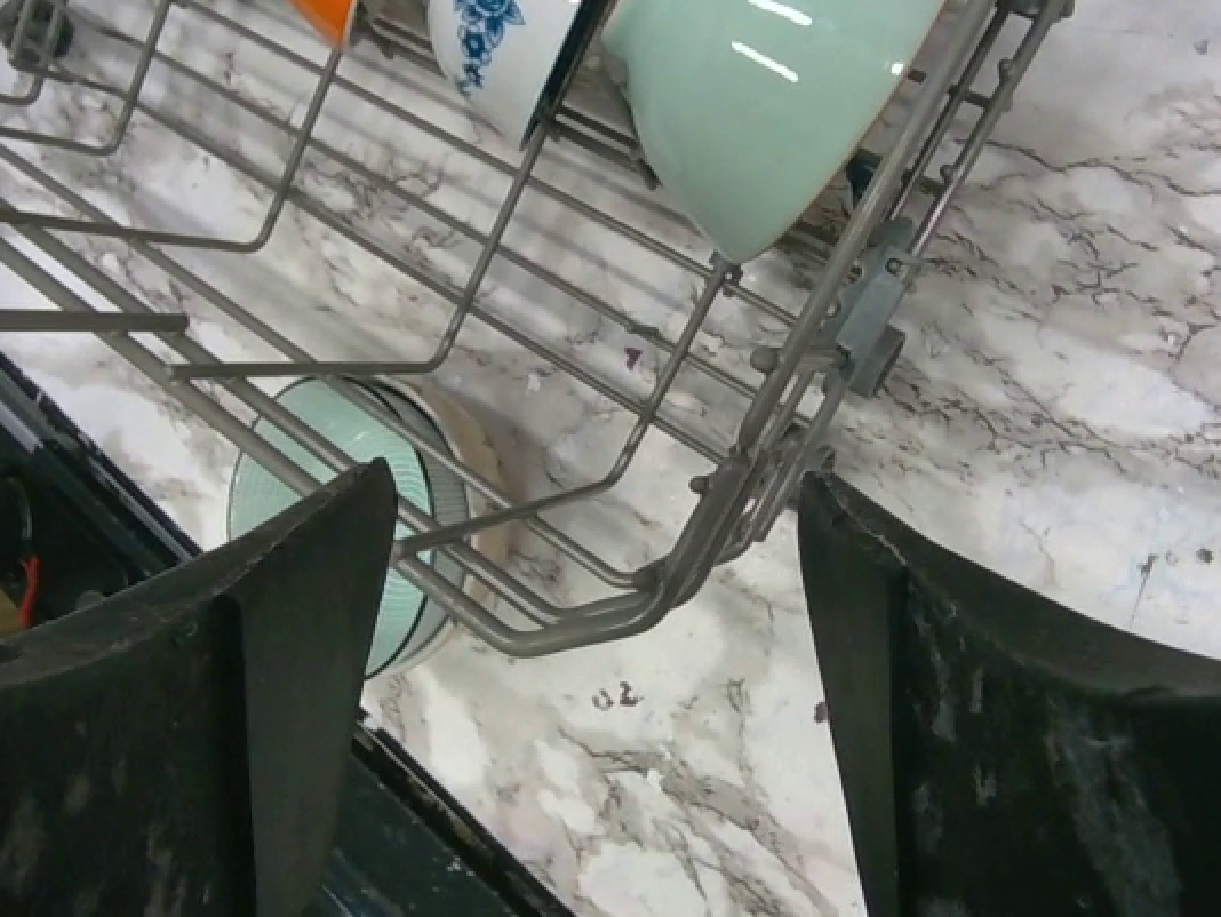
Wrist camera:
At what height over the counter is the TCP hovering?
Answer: 197 mm
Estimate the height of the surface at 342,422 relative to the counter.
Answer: 66 mm
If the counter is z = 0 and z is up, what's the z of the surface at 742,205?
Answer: 115 mm
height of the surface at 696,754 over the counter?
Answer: 0 mm
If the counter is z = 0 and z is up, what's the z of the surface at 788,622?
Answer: 0 mm
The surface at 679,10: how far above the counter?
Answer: 130 mm
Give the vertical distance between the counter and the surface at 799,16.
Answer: 134 mm
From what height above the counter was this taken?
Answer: 332 mm
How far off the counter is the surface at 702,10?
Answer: 131 mm
